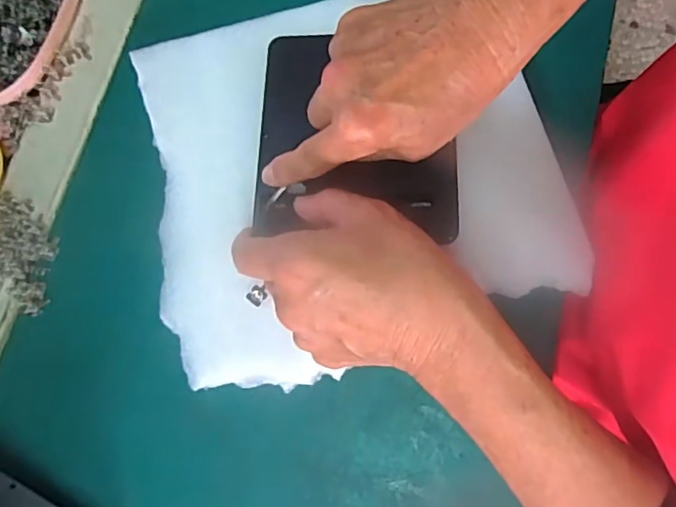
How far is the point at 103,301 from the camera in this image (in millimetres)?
337

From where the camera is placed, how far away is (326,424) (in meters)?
0.317

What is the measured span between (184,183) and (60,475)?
0.165 m

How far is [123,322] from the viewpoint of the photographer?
332mm

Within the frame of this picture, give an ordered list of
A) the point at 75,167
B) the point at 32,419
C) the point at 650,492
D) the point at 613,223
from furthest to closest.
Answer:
1. the point at 75,167
2. the point at 32,419
3. the point at 613,223
4. the point at 650,492

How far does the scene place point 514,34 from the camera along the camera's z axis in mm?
241

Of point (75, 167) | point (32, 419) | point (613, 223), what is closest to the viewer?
point (613, 223)

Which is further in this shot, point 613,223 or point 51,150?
point 51,150

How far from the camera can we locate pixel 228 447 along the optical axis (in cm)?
31.5

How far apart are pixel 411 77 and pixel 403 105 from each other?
0.51 inches

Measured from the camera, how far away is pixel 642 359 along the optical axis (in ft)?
0.795

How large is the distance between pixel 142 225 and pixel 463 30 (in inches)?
8.32

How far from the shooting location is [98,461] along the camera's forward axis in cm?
31.7

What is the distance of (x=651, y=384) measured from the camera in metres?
0.231

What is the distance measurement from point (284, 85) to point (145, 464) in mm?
223

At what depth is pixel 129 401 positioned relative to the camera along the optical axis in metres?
0.320

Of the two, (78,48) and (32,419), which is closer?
(32,419)

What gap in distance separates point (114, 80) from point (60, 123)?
42 millimetres

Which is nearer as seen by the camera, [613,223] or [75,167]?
[613,223]

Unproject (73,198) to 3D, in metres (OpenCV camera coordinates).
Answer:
(-0.155, -0.034, 0.352)

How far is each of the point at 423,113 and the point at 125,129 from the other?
0.649ft

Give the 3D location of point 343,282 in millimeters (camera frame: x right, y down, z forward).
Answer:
(4, 12, 253)

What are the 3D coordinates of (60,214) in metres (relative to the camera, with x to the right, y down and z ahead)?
(-0.162, -0.025, 0.352)
